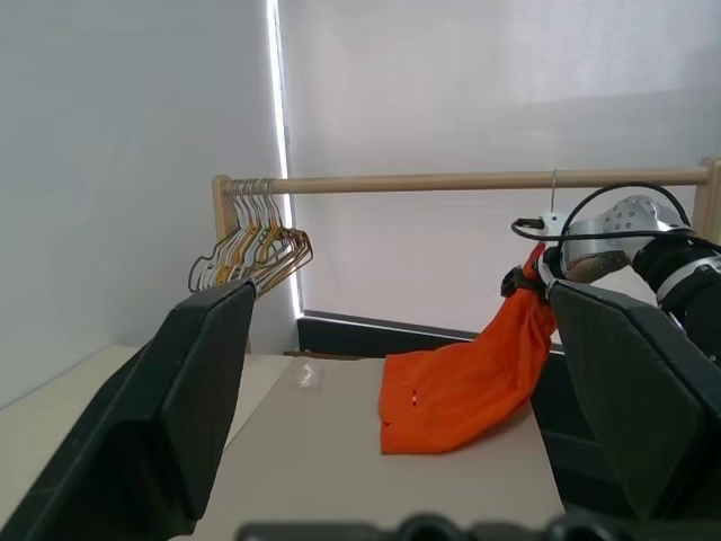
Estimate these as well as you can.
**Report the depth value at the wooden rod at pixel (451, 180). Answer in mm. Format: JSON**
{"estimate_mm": 677}

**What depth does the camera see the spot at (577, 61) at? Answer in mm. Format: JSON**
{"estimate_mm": 1096}

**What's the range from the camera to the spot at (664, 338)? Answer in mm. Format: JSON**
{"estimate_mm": 71}

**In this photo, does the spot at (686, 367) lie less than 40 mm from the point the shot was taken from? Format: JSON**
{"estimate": false}

